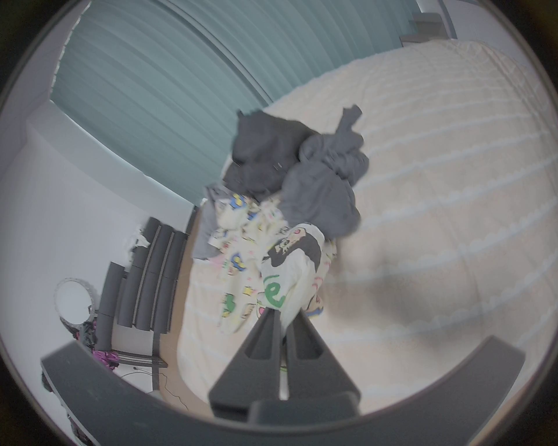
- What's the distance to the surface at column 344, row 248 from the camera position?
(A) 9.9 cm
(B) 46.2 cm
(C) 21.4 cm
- (C)
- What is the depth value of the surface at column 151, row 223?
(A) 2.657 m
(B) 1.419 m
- (B)
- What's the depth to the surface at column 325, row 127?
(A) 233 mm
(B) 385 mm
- (B)
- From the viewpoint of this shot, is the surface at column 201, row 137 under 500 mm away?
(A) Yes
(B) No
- (B)
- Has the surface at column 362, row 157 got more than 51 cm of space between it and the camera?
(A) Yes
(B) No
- (B)
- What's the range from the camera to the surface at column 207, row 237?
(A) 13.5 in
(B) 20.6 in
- (A)
